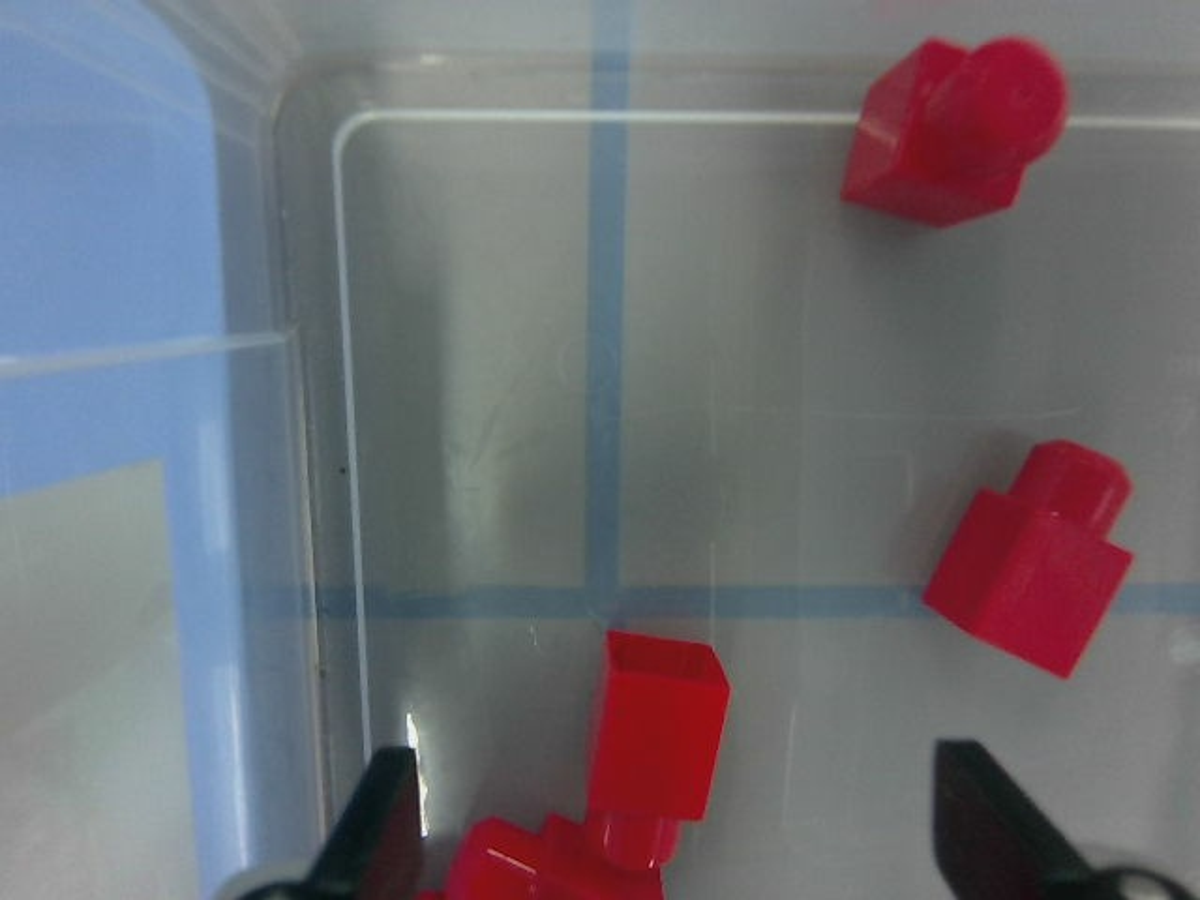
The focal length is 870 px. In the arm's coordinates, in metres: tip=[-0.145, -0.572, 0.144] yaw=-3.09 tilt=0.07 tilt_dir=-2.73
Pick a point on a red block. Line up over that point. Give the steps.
Red block: at (657, 722)
Spot straight below the gripper: (619, 594)
Gap right in the picture: about 0.008 m
Gap up in the picture: about -0.028 m
Picture right, in the arm's axes = (cos(yaw), sin(yaw)) = (cos(-3.09), sin(-3.09)) = (-0.999, -0.052)
Picture up, in the arm's axes = (-sin(yaw), cos(yaw)) = (0.052, -0.999)
Move = gap right * picture right + gap up * picture up = 0.008 * (-0.999, -0.052) + (-0.028) * (0.052, -0.999) = (-0.009, 0.028) m
Goal = tip + move = (-0.145, -0.572) + (-0.009, 0.028) = (-0.154, -0.544) m
Length of the move = sqrt((-0.009)^2 + 0.028^2) = 0.029 m
Lined up already (within 0.02 m)? 0.029 >= 0.02, so no
